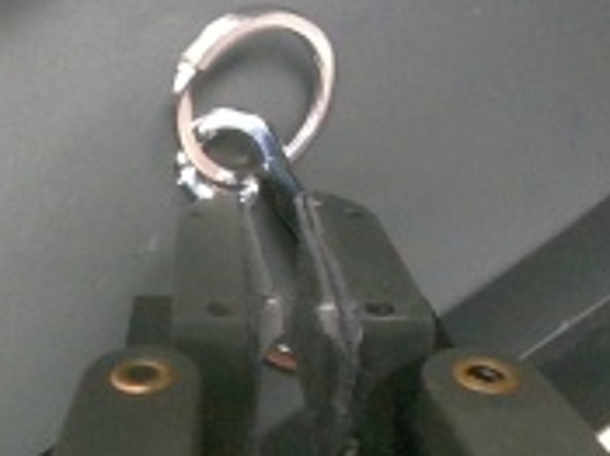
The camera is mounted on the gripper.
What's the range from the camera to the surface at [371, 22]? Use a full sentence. The surface at [371, 22] has a depth from the camera of 13.8 centimetres.
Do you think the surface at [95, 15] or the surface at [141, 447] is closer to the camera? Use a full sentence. Of the surface at [95, 15] and the surface at [141, 447], the camera is closer to the surface at [141, 447].
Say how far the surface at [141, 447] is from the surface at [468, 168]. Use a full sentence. The surface at [468, 168] lies at a distance from the surface at [141, 447] of about 9.7 centimetres.
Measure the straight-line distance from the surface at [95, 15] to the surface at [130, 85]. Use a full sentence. The real-world distance between the surface at [95, 15] and the surface at [130, 85] is approximately 1.3 centimetres.
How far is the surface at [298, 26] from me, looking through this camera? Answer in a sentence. The distance between the camera and the surface at [298, 26] comes out to 13.5 centimetres.
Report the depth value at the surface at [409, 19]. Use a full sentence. Measured from the camera, the surface at [409, 19] is 14.0 centimetres away.
